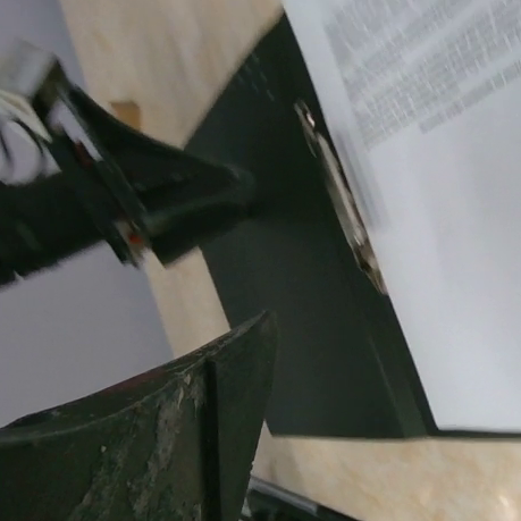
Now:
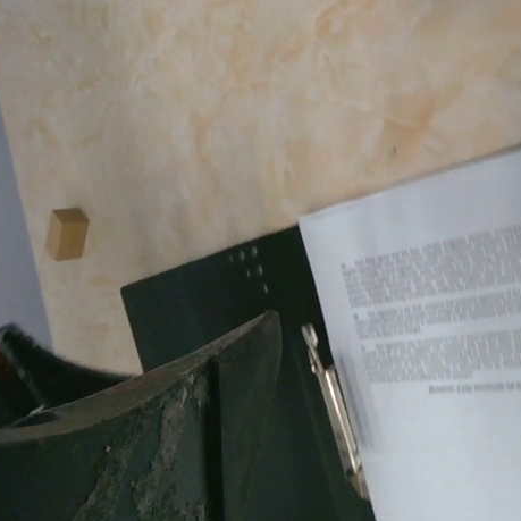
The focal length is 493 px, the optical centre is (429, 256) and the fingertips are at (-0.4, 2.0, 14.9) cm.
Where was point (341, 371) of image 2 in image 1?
[340, 151]
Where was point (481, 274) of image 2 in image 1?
out of view
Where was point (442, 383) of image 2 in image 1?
[431, 115]
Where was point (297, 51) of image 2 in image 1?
out of view
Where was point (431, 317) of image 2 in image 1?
[411, 39]
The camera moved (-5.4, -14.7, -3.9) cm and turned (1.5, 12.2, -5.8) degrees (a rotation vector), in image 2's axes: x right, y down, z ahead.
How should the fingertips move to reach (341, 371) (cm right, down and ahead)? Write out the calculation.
Match in image 1: (340, 151)
Lens distortion: small
With the camera's turn undone = (340, 151) rotated by (-1.5, -12.2, 5.8) degrees = (238, 144)
Parallax in y = 144 - 371 = -227 px
Pixels from centre = 144 - 256 = -112 px
Depth = (focal length * move down - pixels from centre * move ahead) / parallax = (493 * (-14.7) - (-112) * (-3.9)) / (-227) = (-7247.1 - 436.8) / (-227) = -7683.9 / (-227) = 33.8 cm
Right of the camera = (x - centre x) * depth / focal length = (341 - 429) * 33.8 / 493 = -6.0 cm
Down from the camera = (y - centre y) * depth / focal length = (371 - 256) * 33.8 / 493 = 7.9 cm
From the fingertips = (right, down, depth) - fingertips = (-6.0, 7.9, 33.8) - (-0.4, 2.0, 14.9) = (-5.6, 5.9, 18.9) cm
Between the fingers? no
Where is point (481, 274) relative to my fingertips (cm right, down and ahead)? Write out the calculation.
Match in image 1: out of view, so can't triangulate
Depth by eye: about 27.1 cm
Right of the camera = (x - centre x) * depth / focal length = (481 - 429) * 27.1 / 493 = 2.9 cm
Down from the camera = (y - centre y) * depth / focal length = (274 - 256) * 27.1 / 493 = 1.0 cm
From the fingertips = (right, down, depth) - fingertips = (2.9, 1.0, 27.1) - (-0.4, 2.0, 14.9) = (3.3, -1.0, 12.2) cm
Between the fingers? no
